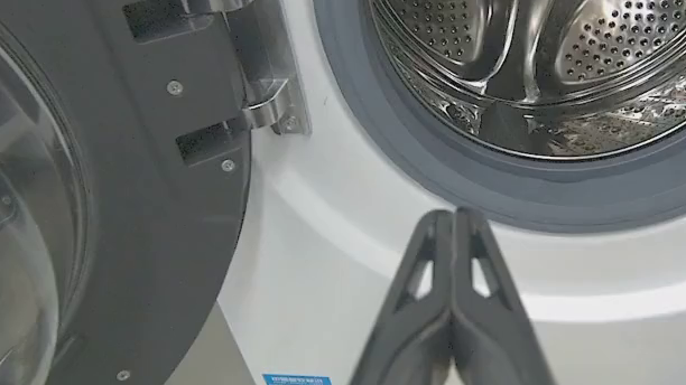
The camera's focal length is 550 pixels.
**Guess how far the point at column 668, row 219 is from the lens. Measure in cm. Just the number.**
38.3

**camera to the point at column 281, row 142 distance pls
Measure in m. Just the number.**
0.435

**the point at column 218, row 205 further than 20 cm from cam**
yes

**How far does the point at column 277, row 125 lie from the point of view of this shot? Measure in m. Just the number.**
0.425

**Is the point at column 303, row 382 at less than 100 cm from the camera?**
yes

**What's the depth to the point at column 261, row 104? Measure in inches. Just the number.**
15.3

